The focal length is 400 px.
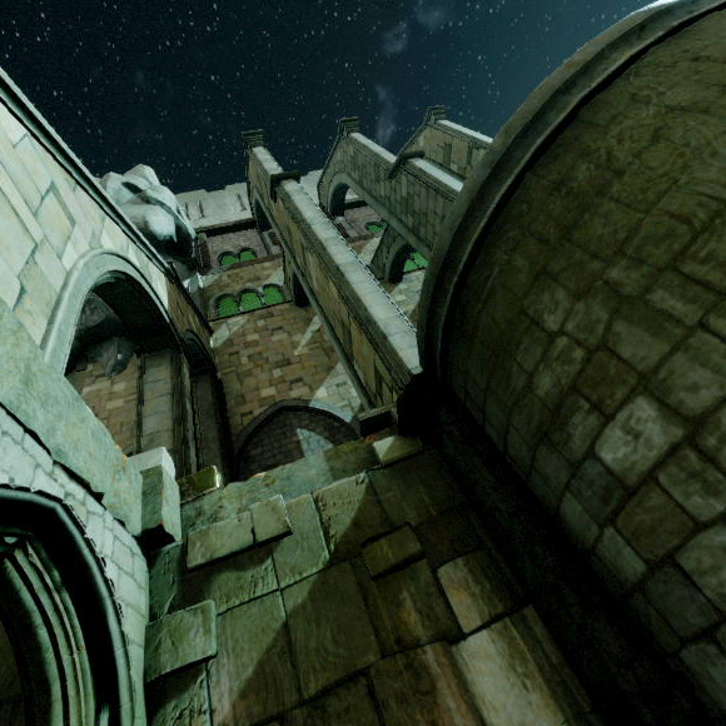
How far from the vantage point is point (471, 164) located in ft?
54.8

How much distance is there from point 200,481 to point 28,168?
3.87 m

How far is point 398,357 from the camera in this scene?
611 cm

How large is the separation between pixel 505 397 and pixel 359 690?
282 centimetres

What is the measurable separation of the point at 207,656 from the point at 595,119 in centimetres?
563

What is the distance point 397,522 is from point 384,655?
1208 millimetres

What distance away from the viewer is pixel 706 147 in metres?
2.50

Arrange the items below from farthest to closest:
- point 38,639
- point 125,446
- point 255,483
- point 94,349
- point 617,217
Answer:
point 94,349
point 125,446
point 255,483
point 38,639
point 617,217

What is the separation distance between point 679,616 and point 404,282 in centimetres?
1616

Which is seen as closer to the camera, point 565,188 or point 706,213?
point 706,213

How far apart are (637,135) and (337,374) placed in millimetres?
11483

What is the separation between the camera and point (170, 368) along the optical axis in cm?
837

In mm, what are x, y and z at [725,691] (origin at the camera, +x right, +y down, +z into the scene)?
(2211, 2000, 2418)

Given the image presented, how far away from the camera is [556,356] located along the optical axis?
312cm

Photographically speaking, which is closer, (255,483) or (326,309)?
(255,483)

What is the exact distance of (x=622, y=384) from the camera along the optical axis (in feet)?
8.74

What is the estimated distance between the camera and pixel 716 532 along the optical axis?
2219 millimetres

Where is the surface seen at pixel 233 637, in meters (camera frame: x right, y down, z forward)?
(-1.19, 2.53, 3.80)

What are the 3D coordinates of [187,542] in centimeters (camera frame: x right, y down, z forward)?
(-188, 192, 441)

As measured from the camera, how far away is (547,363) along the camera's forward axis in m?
3.21

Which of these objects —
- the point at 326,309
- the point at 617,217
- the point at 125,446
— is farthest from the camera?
the point at 125,446

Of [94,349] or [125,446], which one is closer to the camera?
[125,446]

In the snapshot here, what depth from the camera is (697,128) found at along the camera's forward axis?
8.47ft
